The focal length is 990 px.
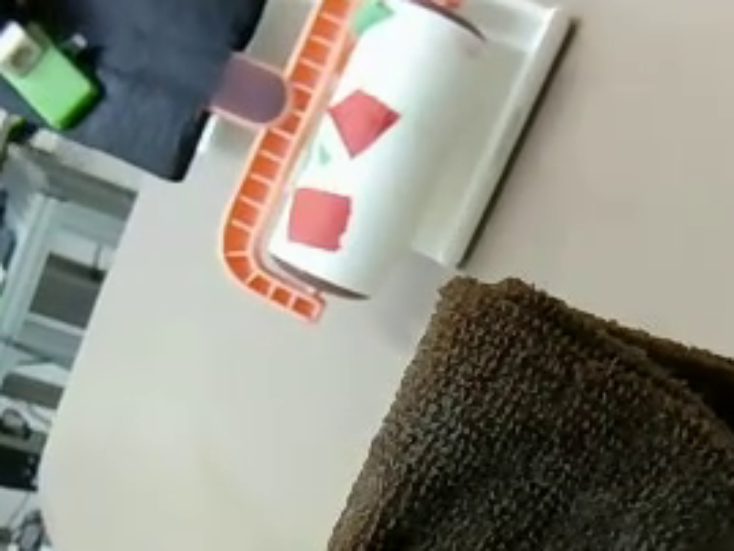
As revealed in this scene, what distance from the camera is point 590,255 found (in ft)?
1.063

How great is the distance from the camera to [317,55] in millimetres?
364

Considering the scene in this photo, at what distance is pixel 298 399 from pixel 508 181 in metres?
0.149

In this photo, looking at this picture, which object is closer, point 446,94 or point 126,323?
point 446,94

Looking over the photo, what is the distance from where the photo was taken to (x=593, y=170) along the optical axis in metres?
0.336

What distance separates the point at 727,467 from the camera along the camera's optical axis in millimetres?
124

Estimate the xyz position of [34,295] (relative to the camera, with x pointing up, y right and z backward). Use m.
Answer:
(-0.032, -0.696, -2.025)

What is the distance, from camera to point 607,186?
0.328 metres

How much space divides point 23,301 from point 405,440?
195.9 centimetres

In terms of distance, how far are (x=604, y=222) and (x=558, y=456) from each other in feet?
0.687

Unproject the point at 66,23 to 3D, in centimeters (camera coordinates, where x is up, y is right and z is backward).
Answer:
(10.1, -11.5, -37.3)

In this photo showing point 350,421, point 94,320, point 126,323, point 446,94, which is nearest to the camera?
point 446,94

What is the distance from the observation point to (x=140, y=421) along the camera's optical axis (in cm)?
63.0

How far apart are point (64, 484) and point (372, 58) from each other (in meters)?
0.510

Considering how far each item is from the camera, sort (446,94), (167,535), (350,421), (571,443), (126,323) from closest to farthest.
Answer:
(571,443), (446,94), (350,421), (167,535), (126,323)

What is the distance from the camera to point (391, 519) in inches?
4.93

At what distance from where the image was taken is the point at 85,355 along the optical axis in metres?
0.783

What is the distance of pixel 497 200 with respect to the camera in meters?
0.379

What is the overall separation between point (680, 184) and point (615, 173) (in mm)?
31

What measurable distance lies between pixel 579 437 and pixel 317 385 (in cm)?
32.8

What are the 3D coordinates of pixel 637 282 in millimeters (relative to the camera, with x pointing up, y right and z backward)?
(-1, 83, -301)

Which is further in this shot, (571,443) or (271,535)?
(271,535)
